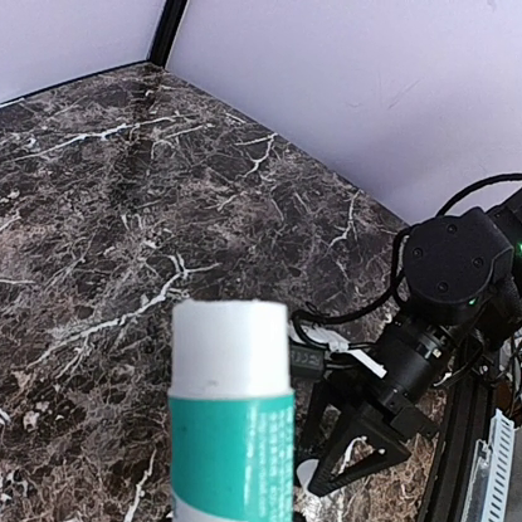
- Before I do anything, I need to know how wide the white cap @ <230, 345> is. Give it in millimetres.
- Approx. 20 mm
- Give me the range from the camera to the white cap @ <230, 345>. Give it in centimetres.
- Approx. 7 cm
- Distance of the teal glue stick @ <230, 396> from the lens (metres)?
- Approx. 0.07 m
